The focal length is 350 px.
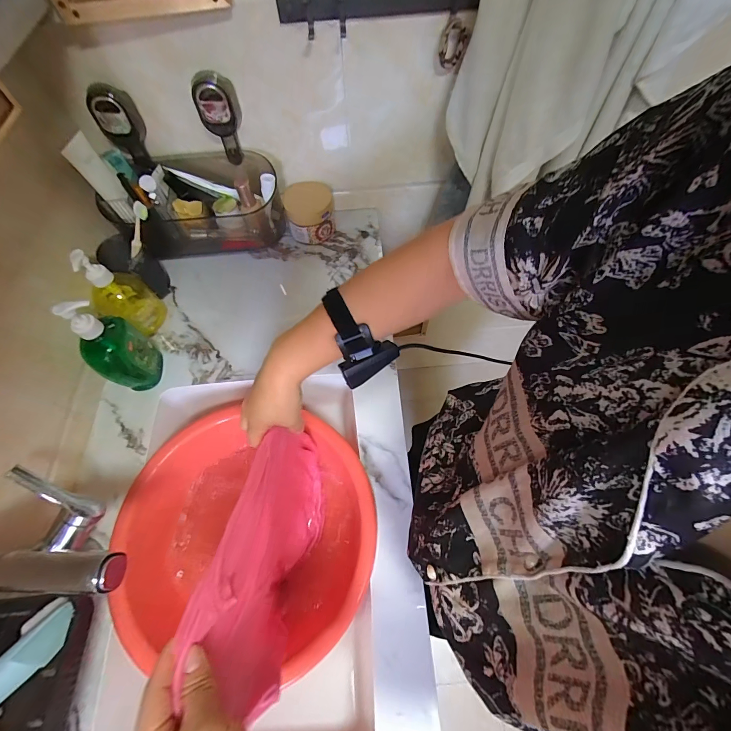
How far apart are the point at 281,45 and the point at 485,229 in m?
0.509

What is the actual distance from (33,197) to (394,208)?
0.634 metres

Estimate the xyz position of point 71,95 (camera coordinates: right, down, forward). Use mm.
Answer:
(-461, -423, 546)

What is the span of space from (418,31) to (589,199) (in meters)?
0.500

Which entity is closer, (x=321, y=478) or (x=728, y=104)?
(x=728, y=104)

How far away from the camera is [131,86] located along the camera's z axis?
22.13 inches

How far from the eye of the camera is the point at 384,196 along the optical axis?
754mm

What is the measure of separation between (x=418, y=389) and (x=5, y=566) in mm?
1304

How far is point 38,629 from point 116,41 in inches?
30.21

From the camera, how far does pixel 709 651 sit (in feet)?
0.488

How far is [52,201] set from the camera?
1.868 feet

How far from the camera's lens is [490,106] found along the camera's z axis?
0.543 metres

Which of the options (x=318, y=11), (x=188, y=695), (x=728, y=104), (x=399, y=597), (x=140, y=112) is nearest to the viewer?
(x=728, y=104)

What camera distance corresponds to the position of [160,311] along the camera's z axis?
65.3 cm

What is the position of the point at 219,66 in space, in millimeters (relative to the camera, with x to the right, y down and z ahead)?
(-231, -475, 553)

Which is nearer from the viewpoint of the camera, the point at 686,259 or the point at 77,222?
the point at 686,259

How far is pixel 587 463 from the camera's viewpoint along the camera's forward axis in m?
0.200

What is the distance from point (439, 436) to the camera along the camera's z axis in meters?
0.426

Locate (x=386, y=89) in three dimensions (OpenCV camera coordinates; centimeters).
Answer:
(3.5, -46.1, 58.1)

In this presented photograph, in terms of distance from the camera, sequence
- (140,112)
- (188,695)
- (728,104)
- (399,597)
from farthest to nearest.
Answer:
(140,112), (399,597), (188,695), (728,104)

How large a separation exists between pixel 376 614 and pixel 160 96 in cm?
85.7

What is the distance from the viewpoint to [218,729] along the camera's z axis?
0.700 feet

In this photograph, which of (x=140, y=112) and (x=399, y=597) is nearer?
(x=399, y=597)
